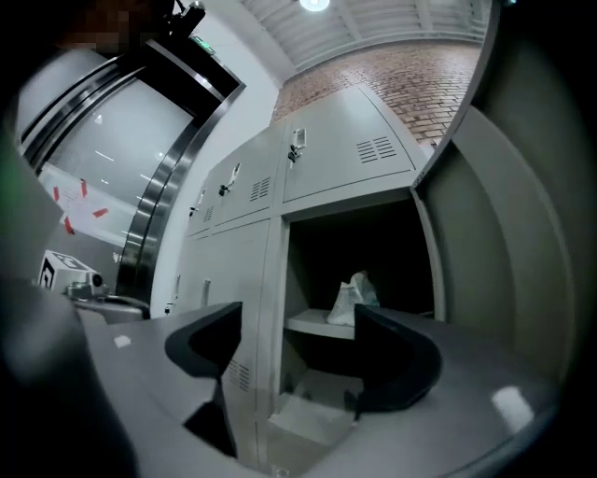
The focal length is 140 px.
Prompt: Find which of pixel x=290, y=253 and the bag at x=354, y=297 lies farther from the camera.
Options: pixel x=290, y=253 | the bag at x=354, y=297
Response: pixel x=290, y=253

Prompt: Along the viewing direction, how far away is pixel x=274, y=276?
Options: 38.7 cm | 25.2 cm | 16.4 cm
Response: 25.2 cm

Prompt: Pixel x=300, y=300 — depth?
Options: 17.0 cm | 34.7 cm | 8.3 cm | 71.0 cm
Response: 34.7 cm

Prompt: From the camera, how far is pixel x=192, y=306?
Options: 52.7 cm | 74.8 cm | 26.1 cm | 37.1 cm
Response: 37.1 cm

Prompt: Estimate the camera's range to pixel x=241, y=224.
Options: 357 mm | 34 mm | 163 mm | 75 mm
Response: 357 mm

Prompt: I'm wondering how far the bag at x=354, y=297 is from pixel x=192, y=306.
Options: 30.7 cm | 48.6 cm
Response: 48.6 cm

